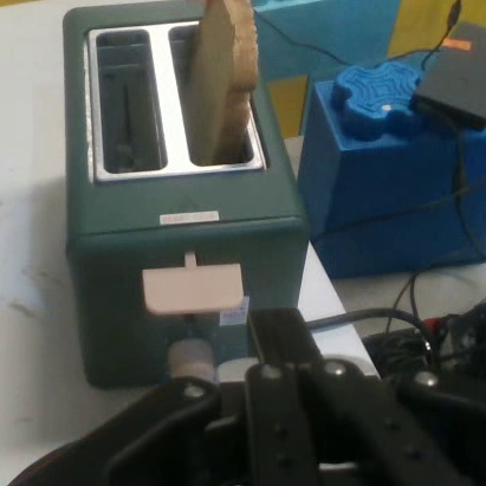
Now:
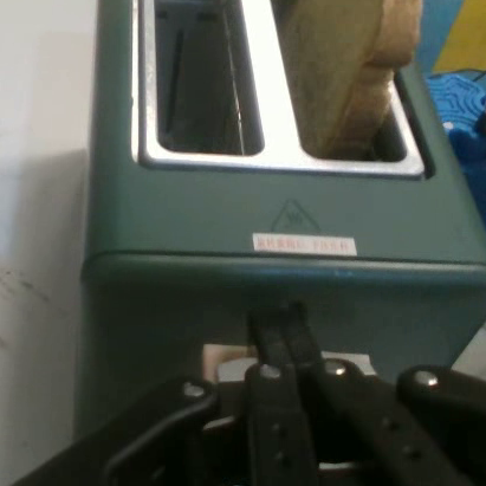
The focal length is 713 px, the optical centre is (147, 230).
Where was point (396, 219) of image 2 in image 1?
[244, 196]
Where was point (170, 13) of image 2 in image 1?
[116, 75]
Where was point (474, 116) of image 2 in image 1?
[409, 96]
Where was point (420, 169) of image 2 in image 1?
[262, 163]
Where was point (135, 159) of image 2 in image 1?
[91, 180]
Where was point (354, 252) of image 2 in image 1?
[217, 218]
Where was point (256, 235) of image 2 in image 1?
[161, 216]
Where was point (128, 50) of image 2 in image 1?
[83, 112]
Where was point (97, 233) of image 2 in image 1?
[72, 226]
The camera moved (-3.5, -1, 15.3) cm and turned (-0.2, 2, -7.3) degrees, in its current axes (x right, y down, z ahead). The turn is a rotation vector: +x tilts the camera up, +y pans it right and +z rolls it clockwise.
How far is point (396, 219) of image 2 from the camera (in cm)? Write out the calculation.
Same point in image 1: (244, 196)
Lens distortion: small
With the camera's turn undone = (244, 196) rotated by (0.2, -2, 7.3) degrees = (223, 205)
Parallax in x = 223 - 396 = -173 px
Pixels from centre = 223 - 147 = 76 px
Depth = (focal length × move right - pixels from centre × move ahead) / parallax = (713 × (-3.5) - 76 × 15.3) / (-173) = (-2495.5 - 1162.8) / (-173) = -3658.3 / (-173) = 21.1 cm
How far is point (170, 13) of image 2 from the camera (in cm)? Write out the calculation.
Same point in image 1: (116, 75)
Lens distortion: small
With the camera's turn undone = (116, 75) rotated by (0.2, -2, 7.3) degrees = (111, 68)
Parallax in x = 111 - 170 = -59 px
Pixels from centre = 111 - 147 = -36 px
Depth = (focal length × move right - pixels from centre × move ahead) / parallax = (713 × (-3.5) - (-36) × 15.3) / (-59) = (-2495.5 - (-550.8)) / (-59) = -1944.7 / (-59) = 33.0 cm
